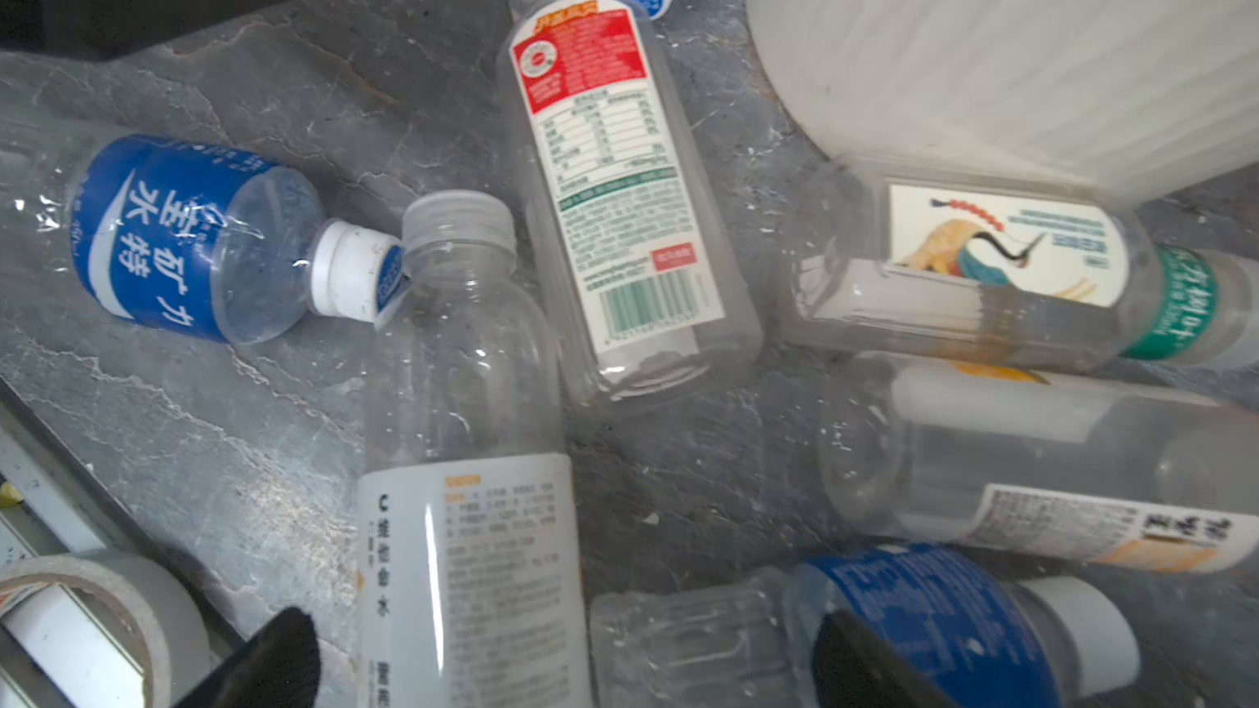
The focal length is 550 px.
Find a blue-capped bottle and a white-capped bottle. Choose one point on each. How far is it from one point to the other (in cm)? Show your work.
Blue-capped bottle: at (197, 240), depth ≈ 16.7 cm
White-capped bottle: at (638, 270), depth ≈ 15.8 cm
Gap in the image plane ≈ 13.3 cm
Depth gap = 16.7 - 15.8 = 0.9 cm
Total distance = sqrt(gap in the image plane^2 + depth gap^2) = sqrt(13.3^2 + 0.9^2) = 13.3 cm
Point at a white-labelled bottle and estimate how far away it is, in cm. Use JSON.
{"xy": [474, 682], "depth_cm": 13.7}
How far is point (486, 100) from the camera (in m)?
0.249
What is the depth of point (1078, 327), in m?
0.173
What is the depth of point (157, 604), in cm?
18.1
